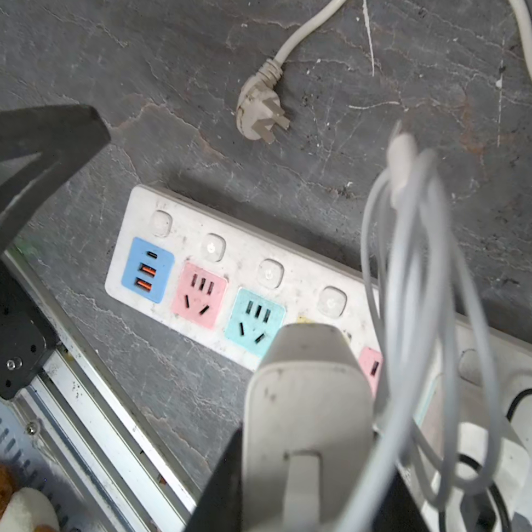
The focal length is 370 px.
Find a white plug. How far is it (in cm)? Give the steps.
Pixel: (261, 114)
Edges: (255, 74), (265, 142)
Size in pixels = √((265 − 255)² + (142 − 74)²) = 69 px
True size ≈ 4.5 cm
Depth = focal length × true size / size in pixels = 370 × 4.5 / 69 = 24.1 cm
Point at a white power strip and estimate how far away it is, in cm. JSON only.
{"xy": [206, 273], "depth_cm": 23.9}
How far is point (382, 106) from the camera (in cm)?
24.1
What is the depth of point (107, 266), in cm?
29.6
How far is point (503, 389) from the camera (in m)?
0.20
